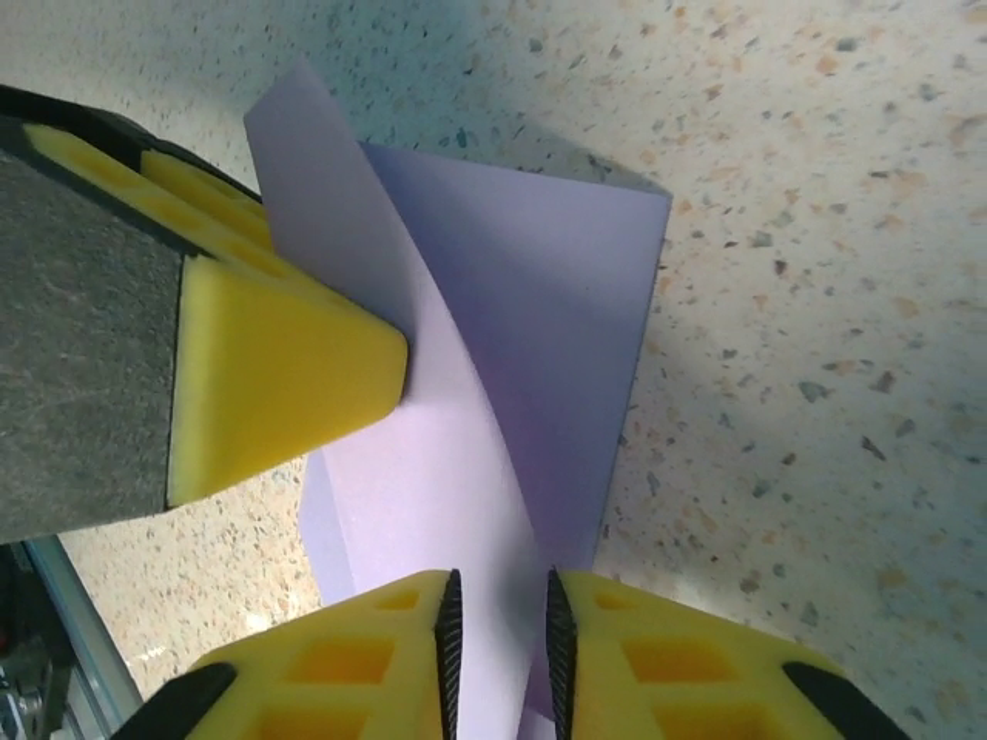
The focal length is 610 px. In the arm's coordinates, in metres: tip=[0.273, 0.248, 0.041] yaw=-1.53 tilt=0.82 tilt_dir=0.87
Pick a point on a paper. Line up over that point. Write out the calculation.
Paper: pixel (515, 276)
Where the gripper would land: (611, 557)
Gap right in the image ≈ -0.022 m
Gap up in the image ≈ 0.059 m
Image right, in the arm's axes = (cos(yaw), sin(yaw)) = (cos(-1.53), sin(-1.53)) = (0.041, -0.999)
Image up, in the arm's axes = (-sin(yaw), cos(yaw)) = (0.999, 0.041)
Move = gap right × image right + gap up × image up = -0.022 × (0.041, -0.999) + 0.059 × (0.999, 0.041) = (0.058, 0.024) m
Target = tip + move = (0.273, 0.248) + (0.058, 0.024) = (0.331, 0.272) m
Distance to move = √(0.058² + 0.024²) = 0.063 m
Lined up before the move (within 0.02 m)? 0.063 ≥ 0.02, so no
